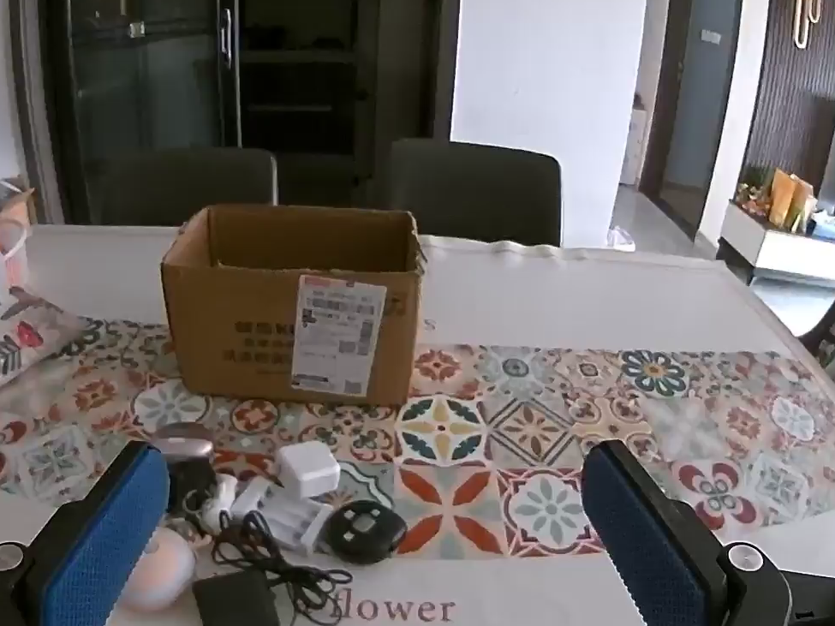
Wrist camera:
The cardboard box located at <254, 331> is approximately 229 mm in width.
In terms of distance to the camera, between the white plug cube located at <307, 467> and the cardboard box located at <254, 331> the larger belongs to the cardboard box.
